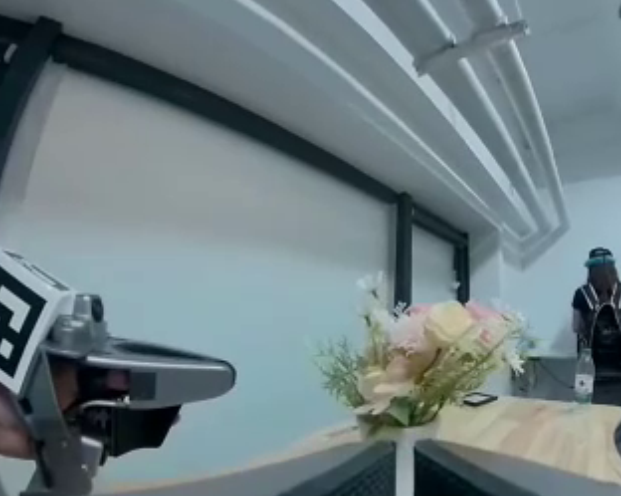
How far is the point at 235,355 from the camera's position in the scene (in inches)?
41.11

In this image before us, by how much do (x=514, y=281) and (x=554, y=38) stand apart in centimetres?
226.9

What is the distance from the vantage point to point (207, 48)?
856mm

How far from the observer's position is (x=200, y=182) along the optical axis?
1068mm

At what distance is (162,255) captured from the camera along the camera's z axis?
3.138 ft

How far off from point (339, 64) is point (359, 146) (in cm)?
34.4

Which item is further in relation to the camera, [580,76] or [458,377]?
[580,76]

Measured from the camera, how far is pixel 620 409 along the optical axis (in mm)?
575

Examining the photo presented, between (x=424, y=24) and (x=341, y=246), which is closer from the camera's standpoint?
(x=424, y=24)

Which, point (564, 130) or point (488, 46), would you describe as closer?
point (488, 46)

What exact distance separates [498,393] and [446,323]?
2.434m

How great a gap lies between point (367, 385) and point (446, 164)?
171.2cm

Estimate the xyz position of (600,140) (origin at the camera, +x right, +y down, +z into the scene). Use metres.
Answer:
(2.976, -1.338, 2.219)

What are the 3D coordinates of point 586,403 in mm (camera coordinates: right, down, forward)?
(894, 509, 628)

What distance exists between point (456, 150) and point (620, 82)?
2.338 meters

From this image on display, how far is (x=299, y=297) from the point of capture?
49.18 inches

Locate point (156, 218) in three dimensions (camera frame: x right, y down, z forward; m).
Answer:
(-0.488, -0.100, 0.962)

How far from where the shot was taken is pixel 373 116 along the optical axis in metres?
1.129

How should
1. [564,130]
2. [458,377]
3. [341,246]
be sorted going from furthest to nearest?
1. [564,130]
2. [341,246]
3. [458,377]

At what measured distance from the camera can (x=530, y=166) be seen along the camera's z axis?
2.696 m

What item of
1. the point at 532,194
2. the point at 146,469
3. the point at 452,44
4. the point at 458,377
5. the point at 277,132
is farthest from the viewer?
the point at 532,194

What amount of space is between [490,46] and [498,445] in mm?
1242

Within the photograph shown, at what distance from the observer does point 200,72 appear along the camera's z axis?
956mm
